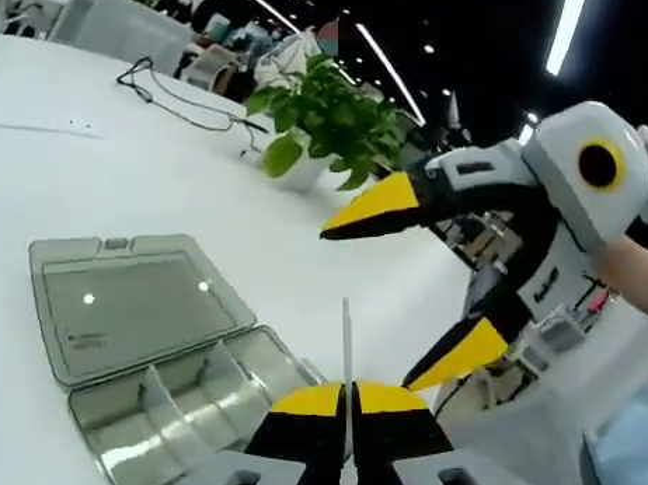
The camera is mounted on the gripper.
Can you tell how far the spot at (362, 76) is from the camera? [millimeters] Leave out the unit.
5003
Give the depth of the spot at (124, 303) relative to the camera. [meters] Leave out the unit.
0.171
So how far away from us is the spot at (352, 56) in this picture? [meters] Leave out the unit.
4.759
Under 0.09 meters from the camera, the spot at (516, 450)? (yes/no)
no
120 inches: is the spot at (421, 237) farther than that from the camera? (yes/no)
no
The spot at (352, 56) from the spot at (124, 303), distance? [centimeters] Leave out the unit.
582.6
